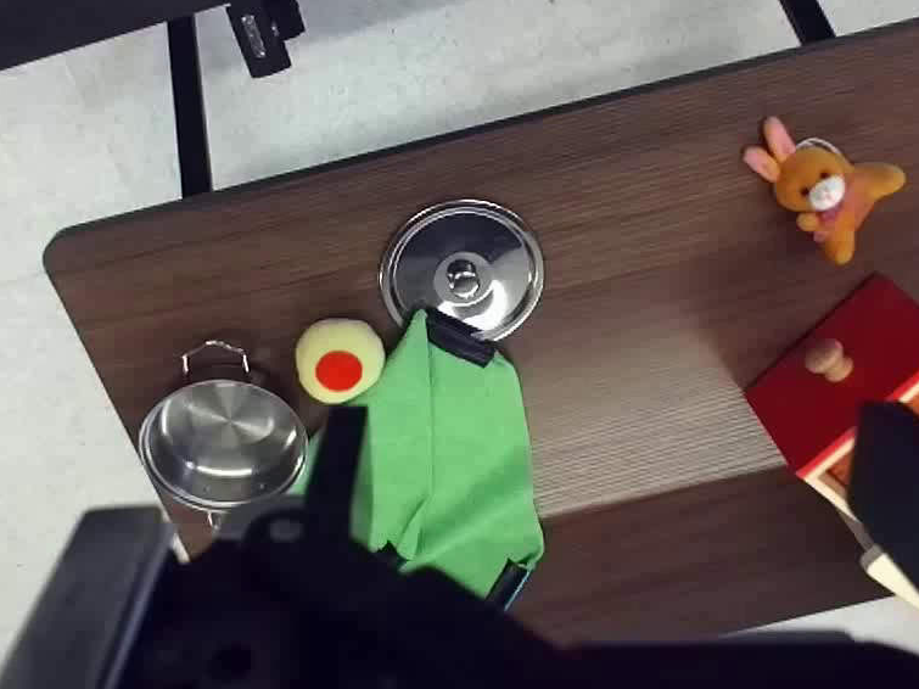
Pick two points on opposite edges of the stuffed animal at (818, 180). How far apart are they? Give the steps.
Actual size: about 7.3 cm
Edge pixels: (767, 144), (867, 216)
Apparent size = sqrt((867 - 767)^2 + (216 - 144)^2) = 123 px
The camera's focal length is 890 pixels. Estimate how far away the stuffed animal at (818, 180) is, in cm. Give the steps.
Depth = focal length * actual size / apparent size = 890 * 7.3 / 123 = 52.8 cm
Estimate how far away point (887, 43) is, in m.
0.493
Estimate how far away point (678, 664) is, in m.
0.088
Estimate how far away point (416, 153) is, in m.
0.499
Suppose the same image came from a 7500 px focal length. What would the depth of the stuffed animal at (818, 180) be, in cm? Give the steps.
Depth = focal length * actual size / apparent size = 7500 * 7.3 / 123 = 445.1 cm
